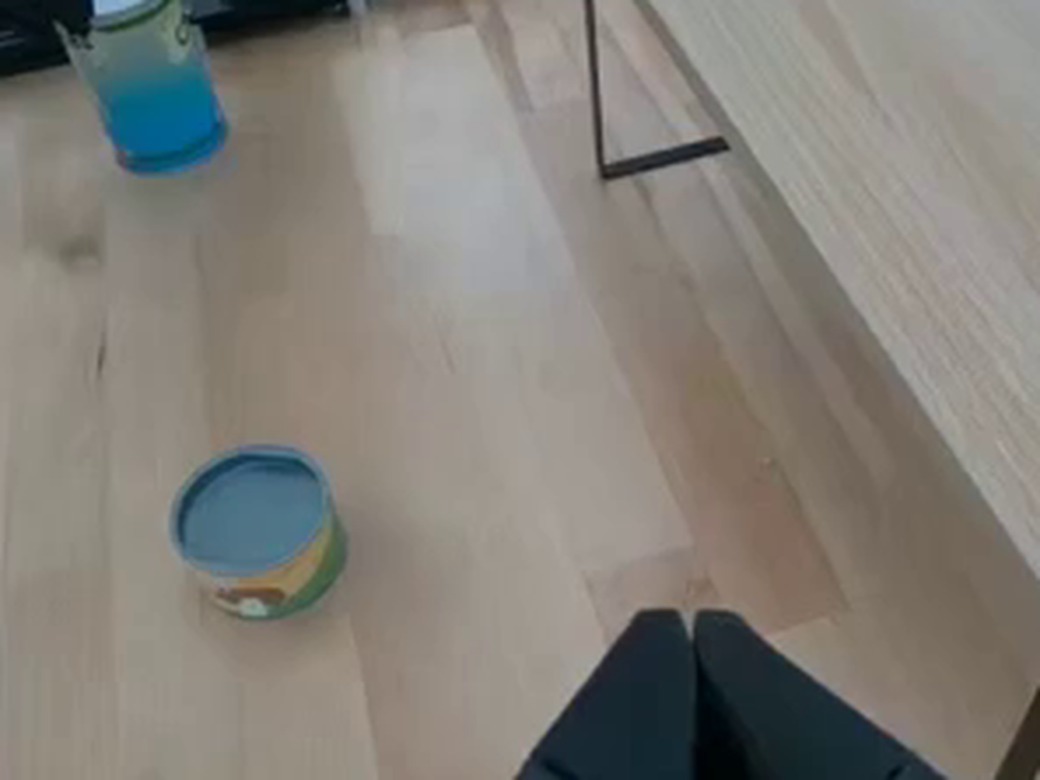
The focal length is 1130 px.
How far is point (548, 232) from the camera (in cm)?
59.4
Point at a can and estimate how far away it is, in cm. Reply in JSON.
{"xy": [141, 64], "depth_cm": 60.1}
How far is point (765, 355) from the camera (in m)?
0.527
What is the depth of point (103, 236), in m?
0.621
